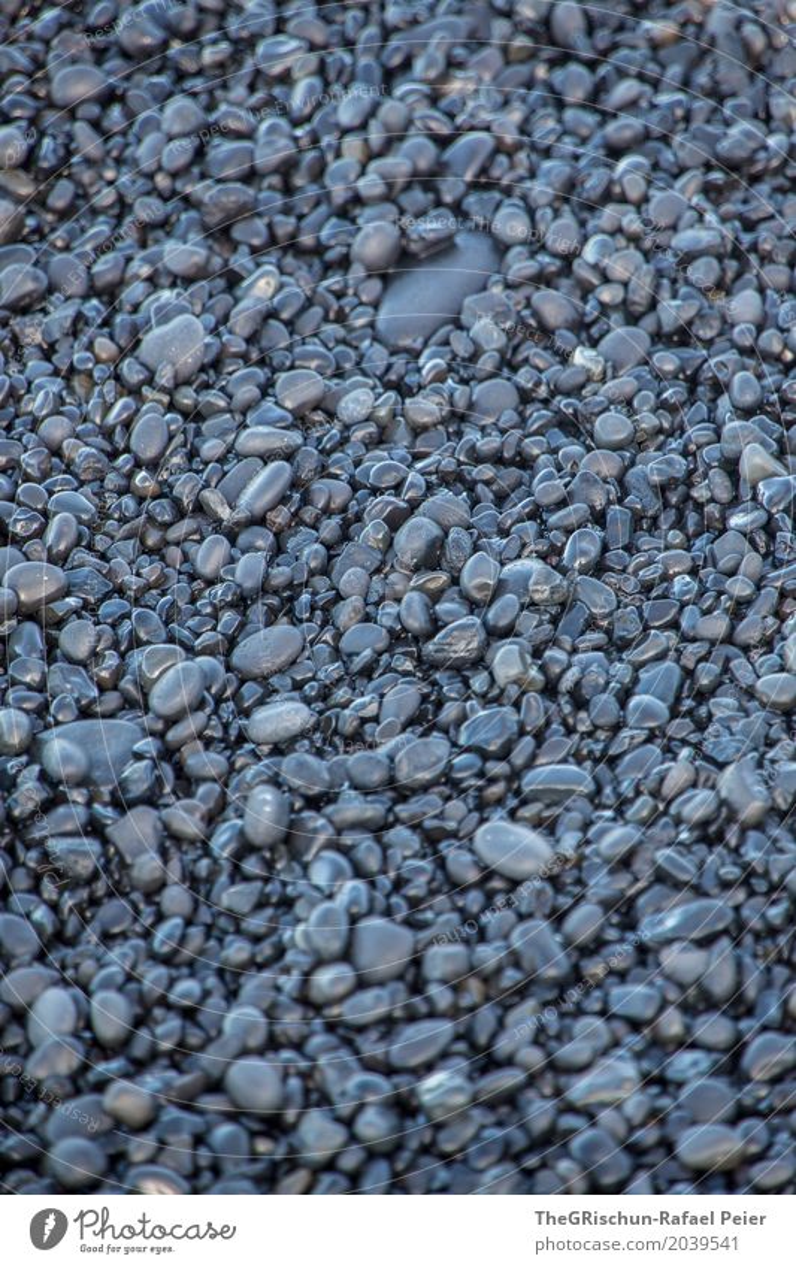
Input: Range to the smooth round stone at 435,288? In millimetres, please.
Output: 909
